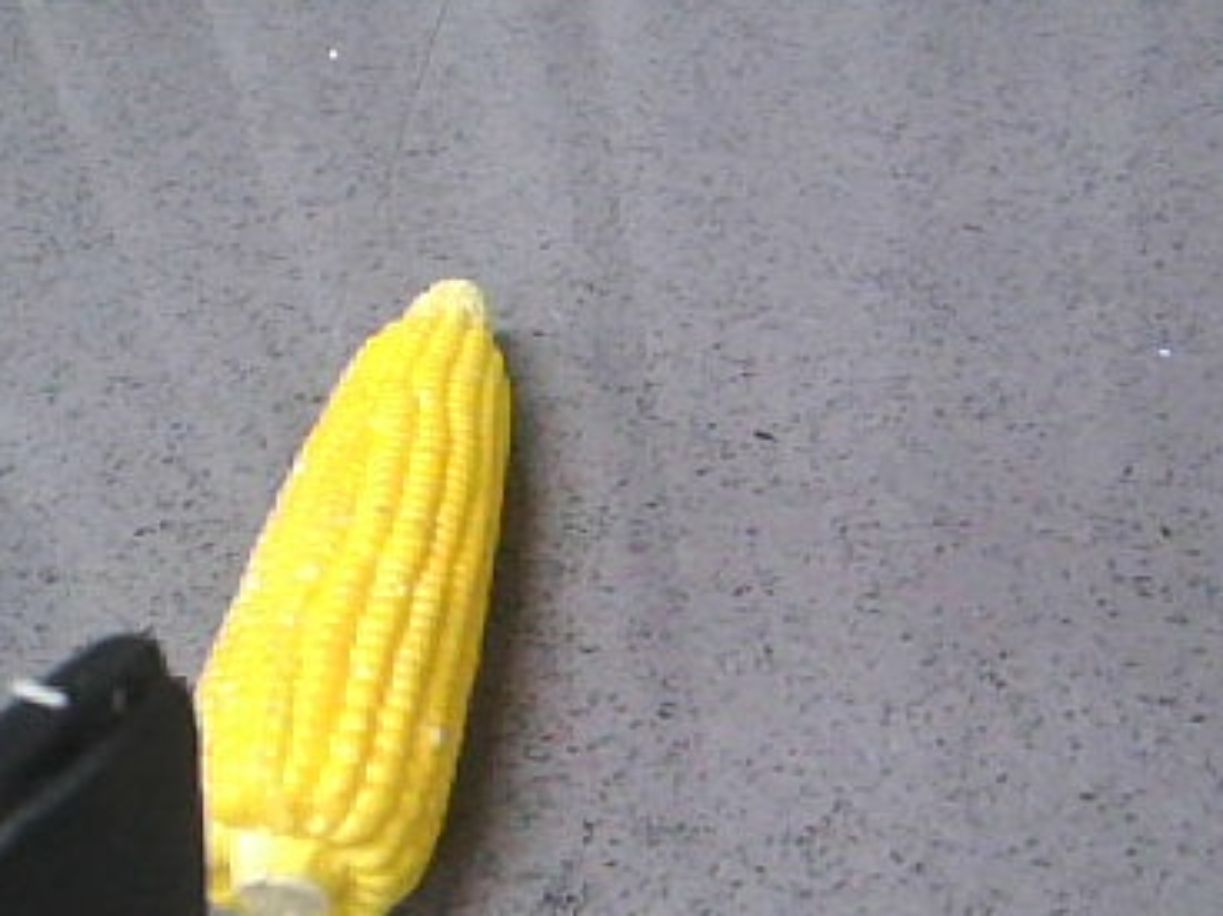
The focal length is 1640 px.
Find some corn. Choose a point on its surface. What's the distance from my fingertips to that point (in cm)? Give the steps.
Where the fingertips would meet: pixel (751, 741), depth ≈ 11.7 cm
Corn: pixel (338, 677), depth ≈ 30.4 cm
Forward = object depth - fingertip depth = 30.4 - 11.7 = 18.7 cm
Right of the fingertips ≈ -7.1 cm
Down from the fingertips ≈ 4.0 cm
Straight-line distance = √(forward² + right² + down²) = √(18.7² + (-7.1)² + 4.0²) = 20.4 cm
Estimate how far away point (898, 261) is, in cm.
46.9
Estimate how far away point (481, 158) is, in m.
0.54
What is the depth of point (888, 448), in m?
0.41
